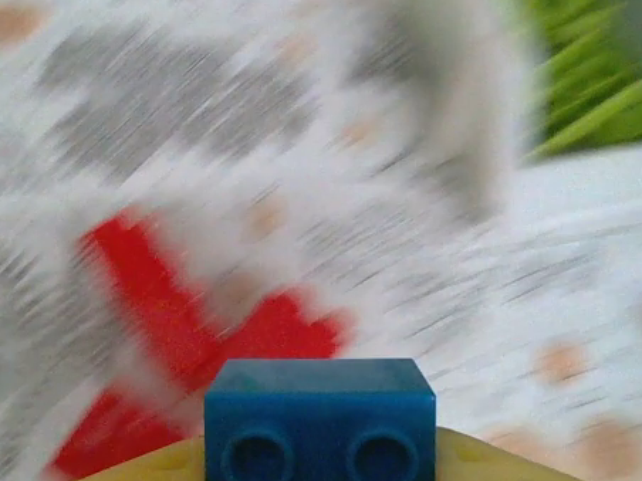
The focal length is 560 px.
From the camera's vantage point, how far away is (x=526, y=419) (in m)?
0.21

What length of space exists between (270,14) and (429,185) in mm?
125

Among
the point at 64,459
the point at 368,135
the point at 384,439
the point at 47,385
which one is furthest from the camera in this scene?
the point at 368,135

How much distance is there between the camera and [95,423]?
16.0cm

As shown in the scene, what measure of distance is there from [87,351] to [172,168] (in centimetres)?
8.6

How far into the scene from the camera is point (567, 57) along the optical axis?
0.792 ft

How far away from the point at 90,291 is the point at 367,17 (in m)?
0.20

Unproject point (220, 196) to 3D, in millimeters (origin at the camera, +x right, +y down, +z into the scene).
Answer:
(-44, -19, 241)

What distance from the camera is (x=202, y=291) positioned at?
22.1 cm

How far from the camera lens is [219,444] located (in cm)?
7.5

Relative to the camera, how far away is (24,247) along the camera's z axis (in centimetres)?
22.3

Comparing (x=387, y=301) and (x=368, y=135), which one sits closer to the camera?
(x=387, y=301)

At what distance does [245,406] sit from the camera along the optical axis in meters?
0.07

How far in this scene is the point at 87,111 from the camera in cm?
25.4

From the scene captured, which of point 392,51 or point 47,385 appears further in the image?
point 392,51

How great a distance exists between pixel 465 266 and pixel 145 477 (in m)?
0.18

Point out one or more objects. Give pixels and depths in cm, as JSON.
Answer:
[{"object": "blue brick", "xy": [320, 463], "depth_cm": 7.4}, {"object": "green-filled bin", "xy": [618, 172], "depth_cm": 21.3}]

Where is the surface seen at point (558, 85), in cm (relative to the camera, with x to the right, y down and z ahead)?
(10.1, -6.6, 23.8)
